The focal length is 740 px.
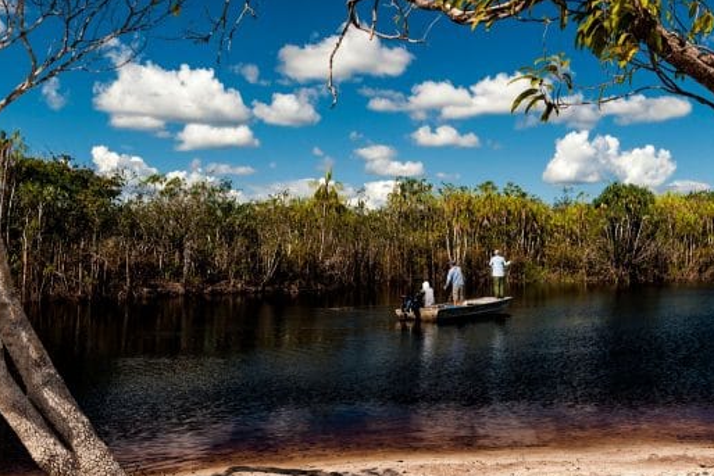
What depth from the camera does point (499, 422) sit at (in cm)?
1546

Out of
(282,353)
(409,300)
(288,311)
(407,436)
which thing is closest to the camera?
(407,436)

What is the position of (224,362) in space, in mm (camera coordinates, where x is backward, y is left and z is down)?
(-23212, 3850, 3694)

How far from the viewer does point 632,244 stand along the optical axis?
58037 mm

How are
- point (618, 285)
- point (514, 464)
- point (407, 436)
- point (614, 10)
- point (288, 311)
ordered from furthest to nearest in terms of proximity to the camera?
point (618, 285) > point (288, 311) > point (407, 436) > point (514, 464) > point (614, 10)

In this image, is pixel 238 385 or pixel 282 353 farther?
pixel 282 353

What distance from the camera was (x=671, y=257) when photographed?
5936cm

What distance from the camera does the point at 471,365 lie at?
21.8 meters

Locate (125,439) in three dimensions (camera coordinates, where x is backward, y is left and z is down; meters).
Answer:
(-15.14, 4.31, 3.80)

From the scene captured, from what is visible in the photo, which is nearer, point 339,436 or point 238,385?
point 339,436

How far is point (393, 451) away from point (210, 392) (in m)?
6.98

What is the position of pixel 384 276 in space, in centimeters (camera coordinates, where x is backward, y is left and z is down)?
(-5369, -215, 273)

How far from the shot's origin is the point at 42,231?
4138 centimetres

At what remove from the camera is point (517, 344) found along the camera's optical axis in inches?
996

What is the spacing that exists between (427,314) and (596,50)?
2624 cm

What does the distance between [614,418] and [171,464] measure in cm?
875

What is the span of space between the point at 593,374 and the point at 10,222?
3002 cm

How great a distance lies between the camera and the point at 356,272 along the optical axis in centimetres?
5276

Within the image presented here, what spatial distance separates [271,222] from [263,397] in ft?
103

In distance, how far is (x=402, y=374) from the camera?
21.0 meters

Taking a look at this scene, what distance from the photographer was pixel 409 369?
21.5m

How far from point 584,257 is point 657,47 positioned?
54.9 metres
